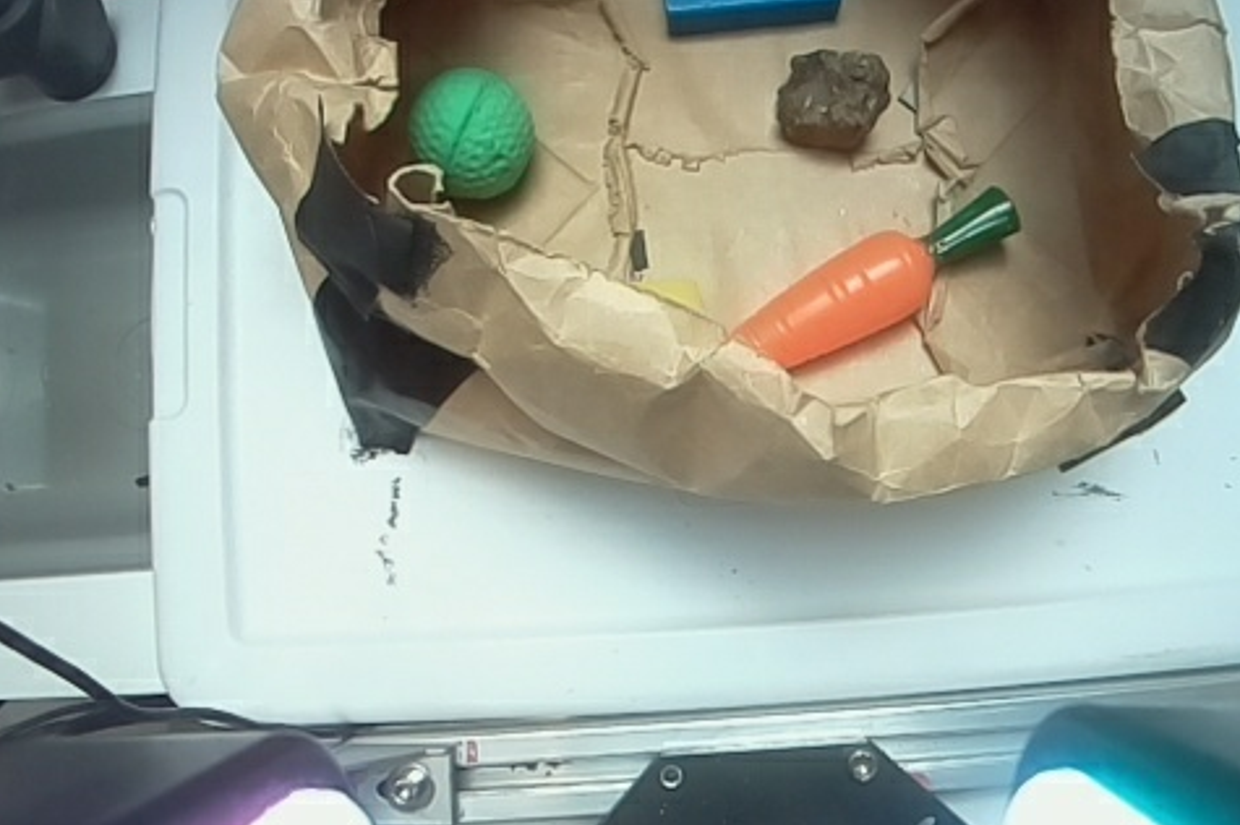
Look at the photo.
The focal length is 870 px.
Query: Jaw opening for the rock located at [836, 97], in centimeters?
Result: 3.7 cm
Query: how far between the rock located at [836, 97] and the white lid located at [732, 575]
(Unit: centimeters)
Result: 16.6 cm
